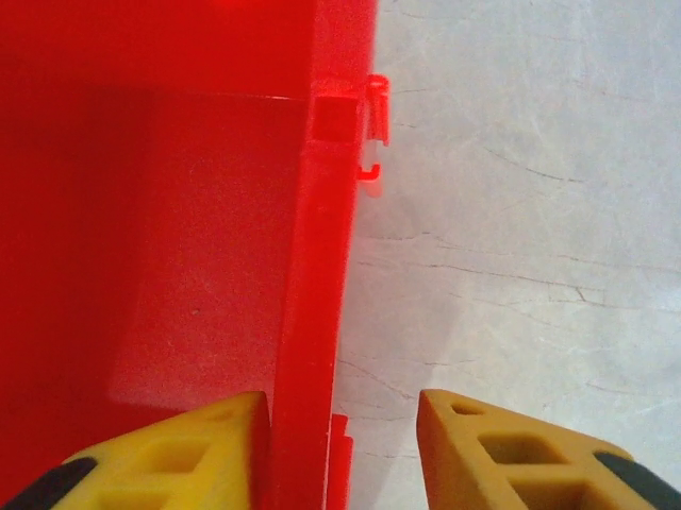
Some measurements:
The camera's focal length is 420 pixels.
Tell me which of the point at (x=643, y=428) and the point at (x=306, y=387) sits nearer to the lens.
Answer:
point at (x=306, y=387)
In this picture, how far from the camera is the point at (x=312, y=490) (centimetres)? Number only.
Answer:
7.2
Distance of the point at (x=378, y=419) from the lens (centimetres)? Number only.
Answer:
15.0
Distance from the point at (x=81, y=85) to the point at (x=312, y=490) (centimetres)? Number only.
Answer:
15.3
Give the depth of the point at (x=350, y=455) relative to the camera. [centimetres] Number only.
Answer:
14.5
